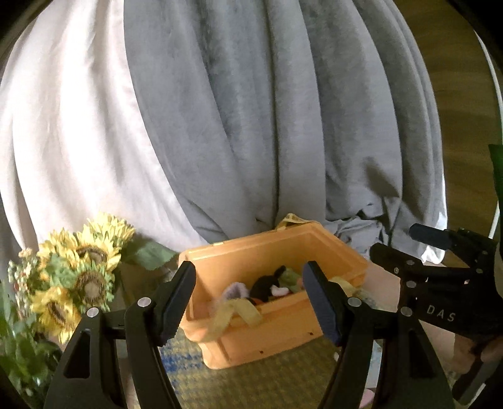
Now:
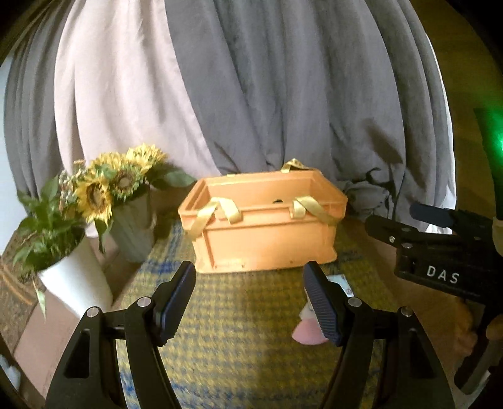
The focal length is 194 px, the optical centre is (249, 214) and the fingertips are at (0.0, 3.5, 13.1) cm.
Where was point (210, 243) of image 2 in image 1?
[223, 343]
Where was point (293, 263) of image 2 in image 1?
[314, 335]
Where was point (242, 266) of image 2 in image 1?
[260, 352]
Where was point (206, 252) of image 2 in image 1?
[220, 352]
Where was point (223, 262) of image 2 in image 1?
[239, 354]
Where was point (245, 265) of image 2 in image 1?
[263, 349]
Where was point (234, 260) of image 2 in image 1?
[251, 349]
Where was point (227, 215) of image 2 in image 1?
[246, 321]
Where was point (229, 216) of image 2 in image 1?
[250, 322]
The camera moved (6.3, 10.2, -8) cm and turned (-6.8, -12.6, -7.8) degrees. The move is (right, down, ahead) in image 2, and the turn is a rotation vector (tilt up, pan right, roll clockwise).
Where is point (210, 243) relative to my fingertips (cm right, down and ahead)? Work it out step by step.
In image 1: (223, 343)
Lens distortion: too large to triangulate
Depth by eye ≈ 34.3 cm
Right of the camera ≈ -7.0 cm
Down from the camera ≈ 5.4 cm
Offset = (right, down, depth) - fingertips = (-7.0, 5.4, 34.3) - (0.0, 3.5, 13.1) = (-7.0, 1.9, 21.2) cm
Would closing now pinch that exact spot? no
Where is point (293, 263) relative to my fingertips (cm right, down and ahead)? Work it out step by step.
In image 1: (314, 335)
Lens distortion: too large to triangulate
Depth by eye ≈ 35.8 cm
Right of the camera ≈ 8.5 cm
Down from the camera ≈ 9.6 cm
Offset = (right, down, depth) - fingertips = (8.5, 9.6, 35.8) - (0.0, 3.5, 13.1) = (8.5, 6.1, 22.7) cm
Would closing now pinch that exact spot? no
